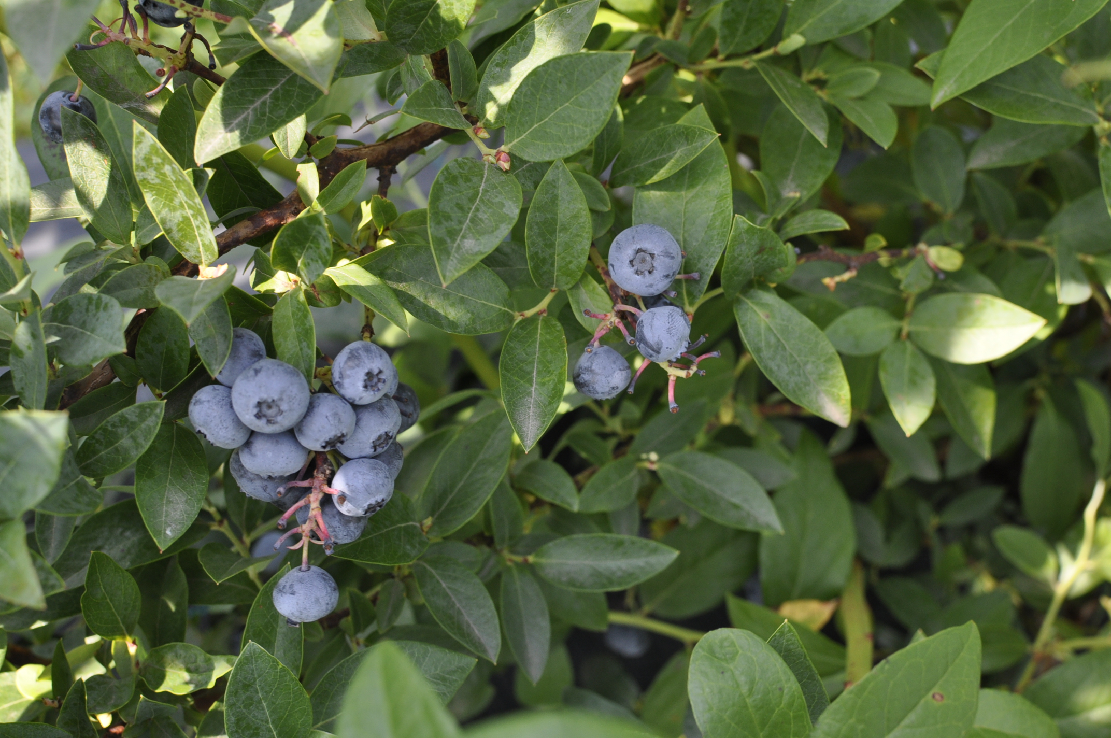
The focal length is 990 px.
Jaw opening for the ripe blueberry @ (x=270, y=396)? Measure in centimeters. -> The span of the ripe blueberry @ (x=270, y=396) from edge to edge is 1.4 centimeters.
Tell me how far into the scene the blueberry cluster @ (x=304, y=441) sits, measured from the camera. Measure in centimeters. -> From the viewpoint of this photo, the blueberry cluster @ (x=304, y=441) is 18.2 centimeters away.
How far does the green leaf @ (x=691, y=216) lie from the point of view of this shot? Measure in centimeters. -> The camera sees the green leaf @ (x=691, y=216) at a depth of 21.3 centimeters.
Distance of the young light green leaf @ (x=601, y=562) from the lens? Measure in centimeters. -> Looking through the camera, the young light green leaf @ (x=601, y=562) is about 24.6 centimeters away.
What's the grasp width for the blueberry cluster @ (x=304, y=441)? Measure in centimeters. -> Measured across, the blueberry cluster @ (x=304, y=441) comes to 3.6 centimeters.
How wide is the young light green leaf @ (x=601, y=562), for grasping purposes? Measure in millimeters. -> Width-wise, the young light green leaf @ (x=601, y=562) comes in at 14 millimeters.
